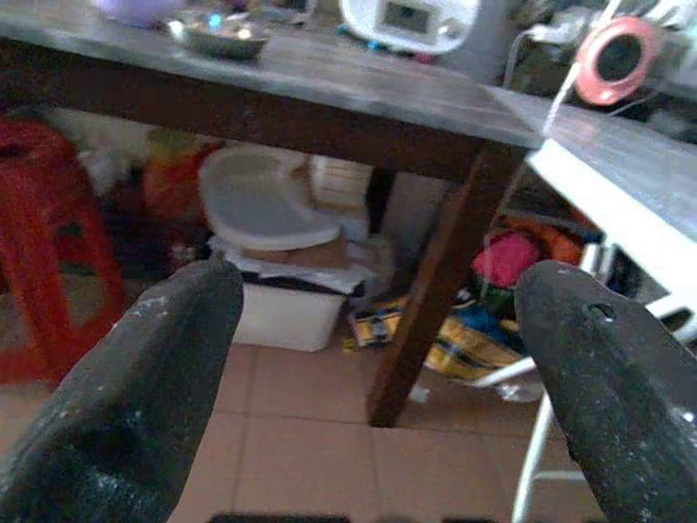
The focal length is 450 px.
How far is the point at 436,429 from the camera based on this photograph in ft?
3.35

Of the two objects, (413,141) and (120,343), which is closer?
(120,343)

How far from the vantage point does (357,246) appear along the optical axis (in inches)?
41.71

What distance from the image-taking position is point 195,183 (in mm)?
1025

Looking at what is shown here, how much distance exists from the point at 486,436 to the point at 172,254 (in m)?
0.88

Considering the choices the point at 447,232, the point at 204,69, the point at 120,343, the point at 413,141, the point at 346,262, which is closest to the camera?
the point at 120,343

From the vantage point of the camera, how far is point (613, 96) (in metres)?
0.85

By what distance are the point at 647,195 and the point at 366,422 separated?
74.1 cm

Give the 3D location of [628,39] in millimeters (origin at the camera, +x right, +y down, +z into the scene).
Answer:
(502, -410, 803)

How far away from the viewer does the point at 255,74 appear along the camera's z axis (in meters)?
0.51

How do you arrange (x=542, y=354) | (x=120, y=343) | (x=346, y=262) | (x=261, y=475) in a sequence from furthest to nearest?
1. (x=346, y=262)
2. (x=261, y=475)
3. (x=542, y=354)
4. (x=120, y=343)

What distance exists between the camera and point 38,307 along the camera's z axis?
0.76 metres

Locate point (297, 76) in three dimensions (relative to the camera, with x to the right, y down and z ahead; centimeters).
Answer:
(-6.8, -22.8, 53.6)

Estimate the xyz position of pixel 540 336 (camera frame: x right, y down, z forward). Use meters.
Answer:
(0.038, 0.015, 0.090)

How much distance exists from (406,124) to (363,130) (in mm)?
55

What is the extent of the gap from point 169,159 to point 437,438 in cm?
87.8

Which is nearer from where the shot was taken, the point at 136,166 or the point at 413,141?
the point at 413,141

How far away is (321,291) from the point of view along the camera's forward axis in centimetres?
97.6

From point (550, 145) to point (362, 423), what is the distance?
70.4 centimetres

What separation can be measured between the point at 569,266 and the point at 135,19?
2.104 feet

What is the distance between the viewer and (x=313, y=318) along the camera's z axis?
3.333ft

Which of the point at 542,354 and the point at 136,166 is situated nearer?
the point at 542,354

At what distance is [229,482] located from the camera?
833mm
